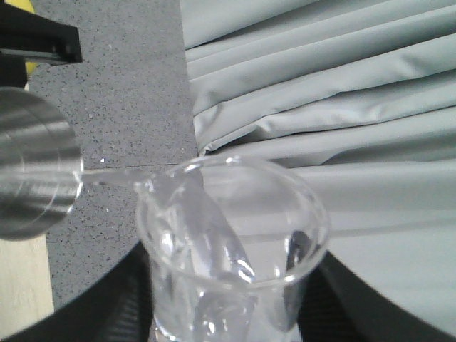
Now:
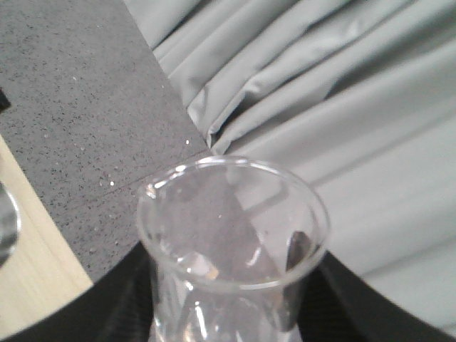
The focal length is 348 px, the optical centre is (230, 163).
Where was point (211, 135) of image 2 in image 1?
[206, 151]
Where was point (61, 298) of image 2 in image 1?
[18, 256]
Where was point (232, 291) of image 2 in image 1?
moved
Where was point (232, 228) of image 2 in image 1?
hidden
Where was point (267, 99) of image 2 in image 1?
[272, 141]
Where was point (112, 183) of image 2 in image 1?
[102, 160]
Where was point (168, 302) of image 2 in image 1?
moved
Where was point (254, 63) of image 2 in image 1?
[275, 104]
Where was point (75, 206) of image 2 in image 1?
hidden
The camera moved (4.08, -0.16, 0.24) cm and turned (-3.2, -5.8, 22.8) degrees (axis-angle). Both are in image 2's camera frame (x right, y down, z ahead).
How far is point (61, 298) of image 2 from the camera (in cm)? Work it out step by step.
Same point in image 1: (18, 256)
Lens distortion: small
Corrected for the turn = (18, 256) rotated by (3.2, 5.8, -22.8) degrees = (111, 295)
Parallax in x = 111 - 61 = 50 px
Pixels from centre = 111 - 230 = -119 px
Depth = (focal length * move right - pixels from centre * move ahead) / parallax = (348 * 4.08 - (-119) * 0.24) / 50 = (1419.84 - (-28.56)) / 50 = 1448.4 / 50 = 29.0 cm
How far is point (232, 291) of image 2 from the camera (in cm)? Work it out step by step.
Same point in image 1: it moved, so can't triangulate
Depth ~ 8.3 cm
